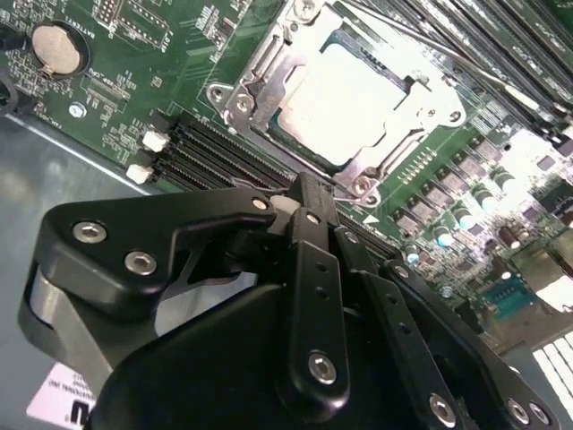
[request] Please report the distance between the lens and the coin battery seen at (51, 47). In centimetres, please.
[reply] ~15.2 centimetres
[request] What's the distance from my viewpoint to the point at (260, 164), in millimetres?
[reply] ~180 millimetres
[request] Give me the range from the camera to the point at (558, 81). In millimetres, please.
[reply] ~150 millimetres
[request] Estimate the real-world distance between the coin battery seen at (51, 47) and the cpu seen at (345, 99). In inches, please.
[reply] ~5.1 inches
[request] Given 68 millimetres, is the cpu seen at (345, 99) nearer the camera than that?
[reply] no
